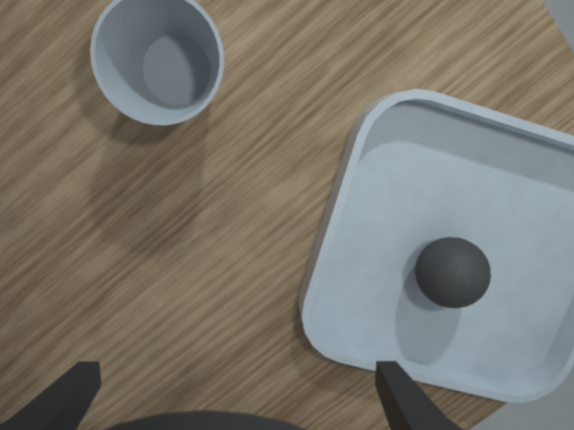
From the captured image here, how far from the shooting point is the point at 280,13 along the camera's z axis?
0.37m

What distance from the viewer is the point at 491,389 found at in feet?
1.43

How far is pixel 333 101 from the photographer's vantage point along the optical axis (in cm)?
39.1

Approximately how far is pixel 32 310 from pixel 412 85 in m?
0.41

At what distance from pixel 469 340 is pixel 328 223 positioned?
0.20 metres

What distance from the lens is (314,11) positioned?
0.38m

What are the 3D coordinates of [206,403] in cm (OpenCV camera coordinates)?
(-8.2, 19.2, 44.5)

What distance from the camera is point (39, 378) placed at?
426 mm

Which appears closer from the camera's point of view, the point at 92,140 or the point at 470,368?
the point at 92,140

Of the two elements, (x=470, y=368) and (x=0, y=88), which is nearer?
(x=0, y=88)

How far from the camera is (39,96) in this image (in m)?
0.37

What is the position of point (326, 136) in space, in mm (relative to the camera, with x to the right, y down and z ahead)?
(35, -70, 397)

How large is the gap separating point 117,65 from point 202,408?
0.33 metres

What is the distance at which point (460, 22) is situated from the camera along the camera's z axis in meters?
0.39

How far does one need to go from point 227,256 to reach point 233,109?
135 mm

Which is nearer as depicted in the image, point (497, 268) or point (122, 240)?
point (122, 240)

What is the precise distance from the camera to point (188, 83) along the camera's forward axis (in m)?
0.38
